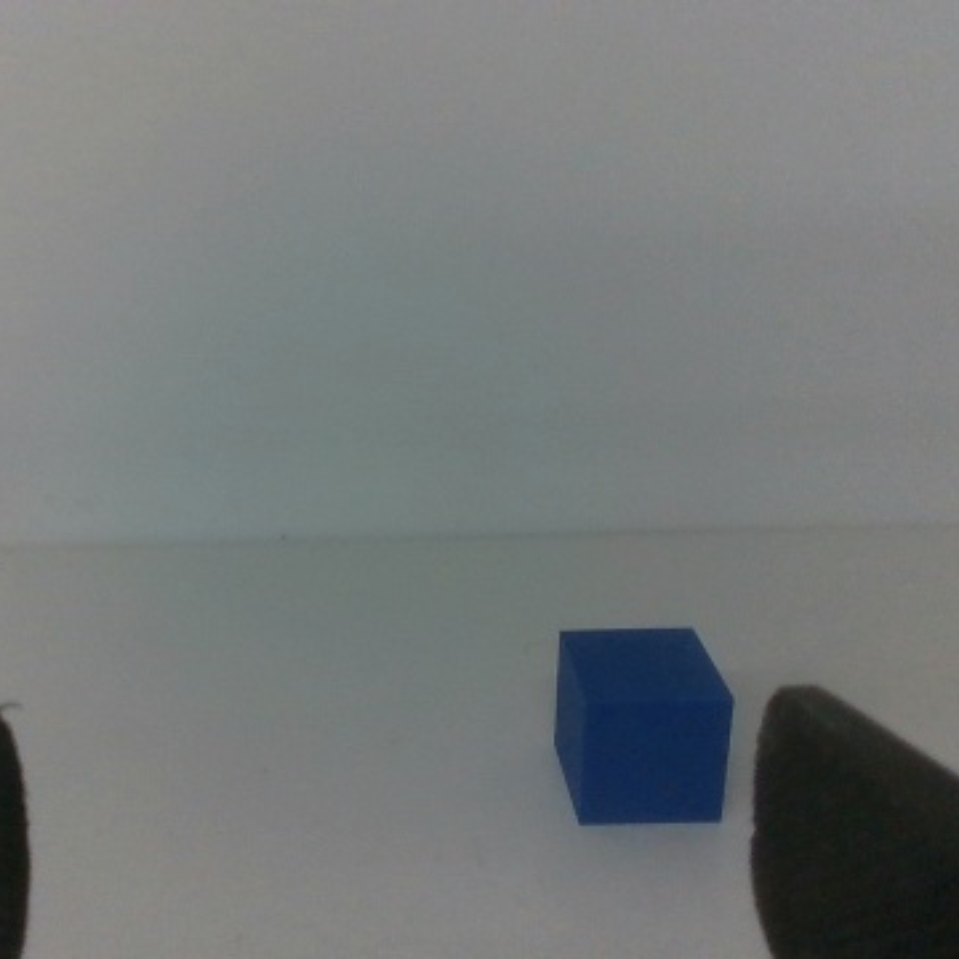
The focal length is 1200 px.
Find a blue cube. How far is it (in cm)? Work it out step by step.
Pixel: (645, 720)
Endpoints: (643, 630), (643, 821)
Size in pixels = 821 − 630 = 191 px
Real size ≈ 6.9 cm
Depth = focal length × real size ÷ size in pixels = 1200 × 6.9 ÷ 191 = 43.4 cm
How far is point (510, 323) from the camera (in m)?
0.614
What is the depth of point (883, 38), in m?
0.564
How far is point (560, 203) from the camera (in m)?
0.592
